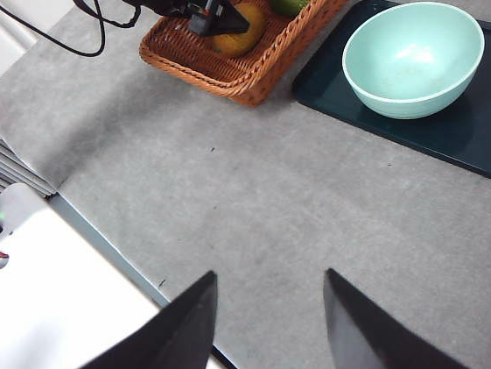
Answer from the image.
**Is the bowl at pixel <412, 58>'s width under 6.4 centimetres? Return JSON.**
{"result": false}

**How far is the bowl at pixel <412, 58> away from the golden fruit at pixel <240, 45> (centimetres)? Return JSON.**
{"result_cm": 19.4}

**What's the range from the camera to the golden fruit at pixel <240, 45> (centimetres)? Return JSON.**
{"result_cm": 46.7}

